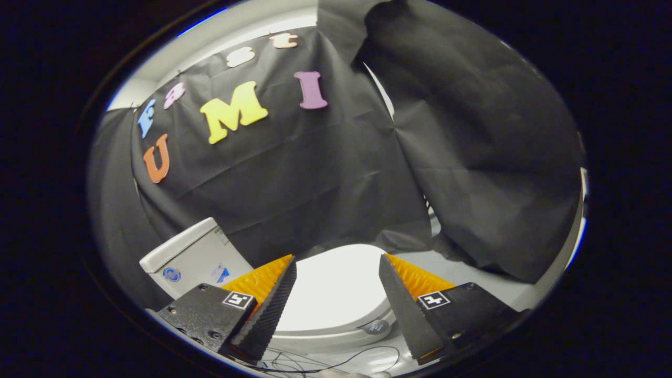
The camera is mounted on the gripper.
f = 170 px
> Looking at this photo, what's the depth of the surface at (x=269, y=250)?
1.030 meters
> If I'm looking through this camera, how far away is the surface at (x=267, y=111)?
0.802 meters
> From where the camera sits, does the surface at (x=361, y=79) lie nearer than the surface at (x=375, y=227)? Return a boolean.
true
> What distance is the surface at (x=438, y=235) from the camera at?
0.883 meters
> Checking: how far is the surface at (x=269, y=250) from the surface at (x=267, y=111)?
1.025 meters
